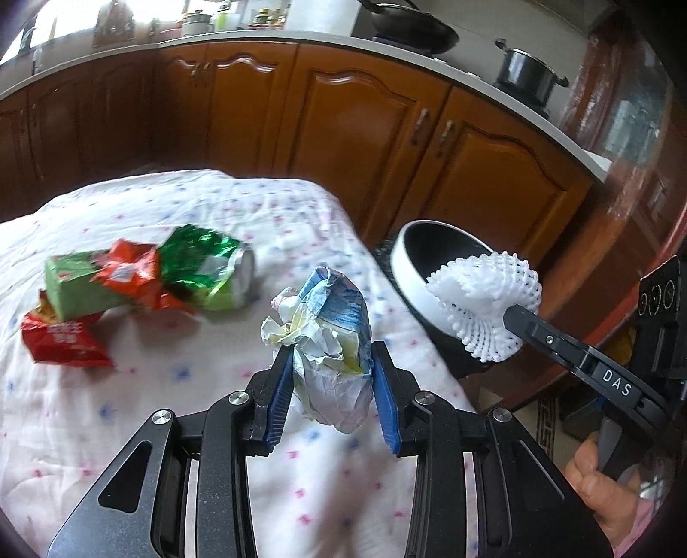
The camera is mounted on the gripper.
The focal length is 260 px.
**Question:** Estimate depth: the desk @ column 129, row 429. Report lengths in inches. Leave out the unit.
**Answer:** 4.5

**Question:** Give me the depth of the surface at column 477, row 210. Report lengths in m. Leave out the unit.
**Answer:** 0.609

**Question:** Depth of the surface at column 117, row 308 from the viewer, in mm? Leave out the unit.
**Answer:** 167

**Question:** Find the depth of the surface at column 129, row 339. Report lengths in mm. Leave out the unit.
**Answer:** 155

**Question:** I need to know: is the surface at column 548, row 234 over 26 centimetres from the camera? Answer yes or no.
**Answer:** Yes.

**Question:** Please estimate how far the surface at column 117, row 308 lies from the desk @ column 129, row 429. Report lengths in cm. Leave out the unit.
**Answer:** 10.3

